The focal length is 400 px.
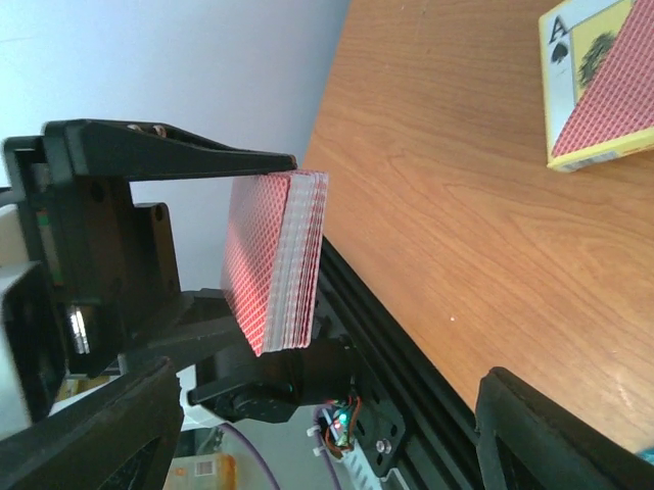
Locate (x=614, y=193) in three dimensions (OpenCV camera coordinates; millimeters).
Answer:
(148, -26, 204)

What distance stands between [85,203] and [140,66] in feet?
1.330

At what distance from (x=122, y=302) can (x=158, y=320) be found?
0.067 feet

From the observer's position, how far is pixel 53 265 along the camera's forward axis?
150 millimetres

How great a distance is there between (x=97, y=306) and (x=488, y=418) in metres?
0.151

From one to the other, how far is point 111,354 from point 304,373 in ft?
0.679

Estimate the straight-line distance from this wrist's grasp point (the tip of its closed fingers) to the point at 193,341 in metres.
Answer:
0.092

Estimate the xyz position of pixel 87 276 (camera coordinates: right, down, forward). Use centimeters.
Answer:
(-9.2, 1.2, 15.1)

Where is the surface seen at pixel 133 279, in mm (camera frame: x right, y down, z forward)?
(-90, 16, 185)

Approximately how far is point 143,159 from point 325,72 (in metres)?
0.465

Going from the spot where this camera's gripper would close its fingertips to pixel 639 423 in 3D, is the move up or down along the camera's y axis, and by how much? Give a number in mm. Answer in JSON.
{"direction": "down", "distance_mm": 50}

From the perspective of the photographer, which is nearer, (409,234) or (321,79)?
(409,234)

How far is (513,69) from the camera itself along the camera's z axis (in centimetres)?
26.6

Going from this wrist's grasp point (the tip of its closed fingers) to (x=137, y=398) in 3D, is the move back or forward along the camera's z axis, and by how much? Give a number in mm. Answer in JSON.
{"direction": "back", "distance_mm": 19}

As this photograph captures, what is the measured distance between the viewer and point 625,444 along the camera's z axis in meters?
0.189

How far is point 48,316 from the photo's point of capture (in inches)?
5.37

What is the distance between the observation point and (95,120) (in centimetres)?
14.0

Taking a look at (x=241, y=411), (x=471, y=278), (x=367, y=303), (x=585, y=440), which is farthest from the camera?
(x=367, y=303)

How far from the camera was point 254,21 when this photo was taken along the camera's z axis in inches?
19.54

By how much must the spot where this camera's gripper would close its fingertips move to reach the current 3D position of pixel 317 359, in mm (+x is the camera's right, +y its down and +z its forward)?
(-10, 71, 269)

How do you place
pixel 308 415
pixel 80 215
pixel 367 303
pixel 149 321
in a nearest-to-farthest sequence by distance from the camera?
pixel 80 215
pixel 149 321
pixel 367 303
pixel 308 415

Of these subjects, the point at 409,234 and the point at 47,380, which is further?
the point at 409,234

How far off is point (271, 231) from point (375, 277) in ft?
0.827

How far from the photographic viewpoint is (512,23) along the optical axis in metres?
0.270

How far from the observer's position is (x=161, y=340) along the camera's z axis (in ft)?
0.548

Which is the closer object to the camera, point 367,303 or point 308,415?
point 367,303

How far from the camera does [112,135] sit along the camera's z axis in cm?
14.0
